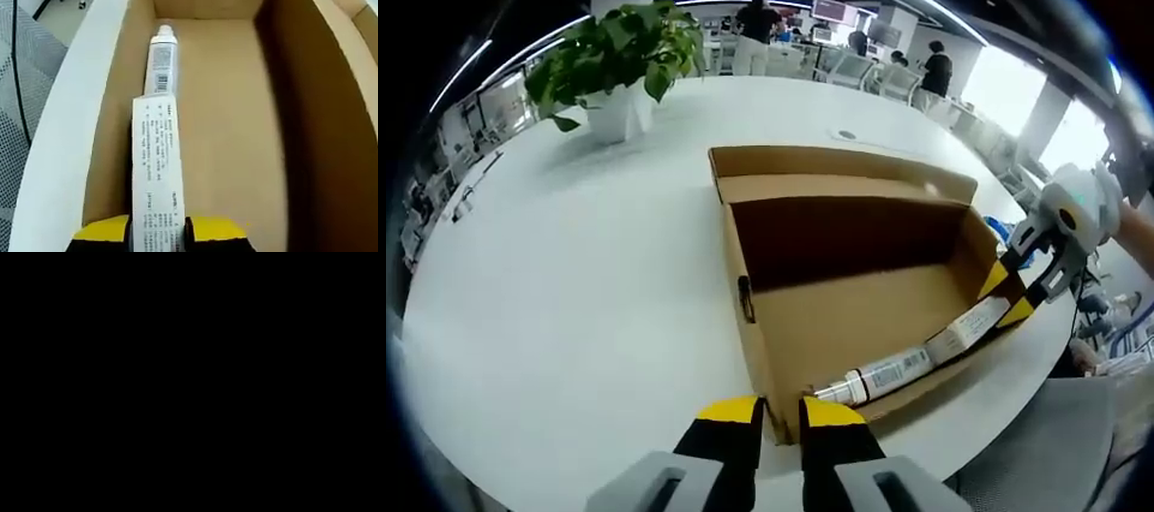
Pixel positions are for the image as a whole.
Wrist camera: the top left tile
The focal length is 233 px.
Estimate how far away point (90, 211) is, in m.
0.10
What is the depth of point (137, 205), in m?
0.11
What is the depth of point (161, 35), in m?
0.22
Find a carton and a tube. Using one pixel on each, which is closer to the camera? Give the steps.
Carton: pixel (157, 174), depth ≈ 12.0 cm
Tube: pixel (158, 65), depth ≈ 20.0 cm
Comparison: 12.0 < 20.0
Closer to the camera: carton
